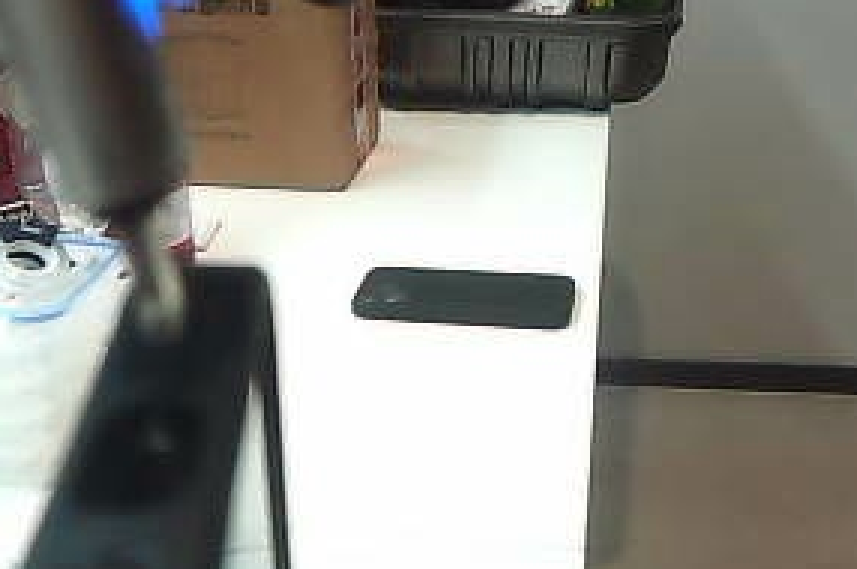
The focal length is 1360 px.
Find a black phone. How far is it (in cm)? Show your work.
Pixel: (397, 294)
Opposite edges: (358, 292), (574, 303)
Size in pixels = sqrt((574 - 358)^2 + (303 - 292)^2) = 216 px
Actual size ≈ 16.2 cm
Distance from the camera = focal length * actual size / size in pixels = 1360 * 16.2 / 216 = 102.0 cm
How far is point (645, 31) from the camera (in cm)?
138.5
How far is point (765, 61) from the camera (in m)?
2.088
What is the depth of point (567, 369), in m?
0.926
